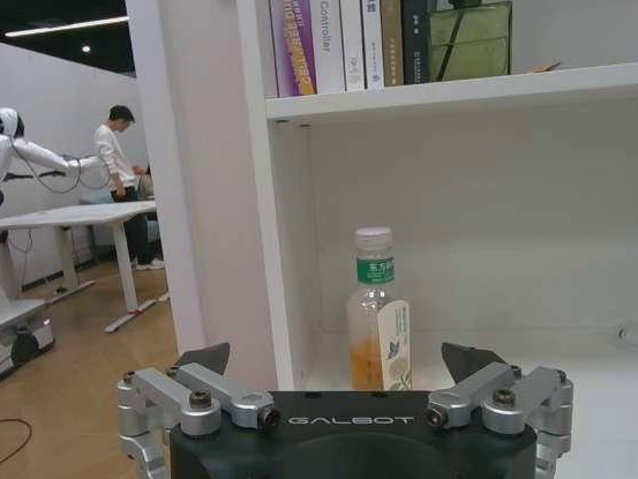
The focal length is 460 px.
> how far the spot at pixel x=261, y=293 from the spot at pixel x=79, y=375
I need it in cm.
Approx. 203.8 centimeters
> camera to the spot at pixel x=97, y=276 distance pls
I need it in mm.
Approx. 4312 millimeters
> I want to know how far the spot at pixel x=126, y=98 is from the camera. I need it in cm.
Approx. 550.9 centimeters
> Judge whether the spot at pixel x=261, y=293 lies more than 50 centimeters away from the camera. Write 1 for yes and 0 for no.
1
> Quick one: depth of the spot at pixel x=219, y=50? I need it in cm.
Approx. 68.6 centimeters
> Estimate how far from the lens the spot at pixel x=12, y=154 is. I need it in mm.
Approx. 2535 millimeters
